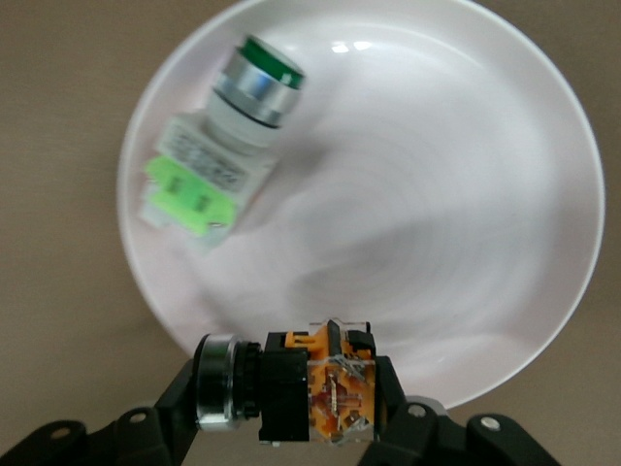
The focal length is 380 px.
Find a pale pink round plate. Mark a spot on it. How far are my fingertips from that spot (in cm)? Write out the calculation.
Where the fingertips would meet: at (287, 371), depth ≈ 16.4 cm
Pale pink round plate: at (505, 243), depth ≈ 15.3 cm
Forward = object depth − fingertip depth = 15.3 − 16.4 = -1.1 cm
Right of the fingertips ≈ 8.9 cm
Down from the fingertips ≈ -5.6 cm
Total distance = √(forward² + right² + down²) = √((-1.1)² + 8.9² + (-5.6)²) = 10.6 cm
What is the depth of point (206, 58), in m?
0.13
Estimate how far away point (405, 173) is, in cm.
14.9
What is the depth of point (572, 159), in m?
0.13
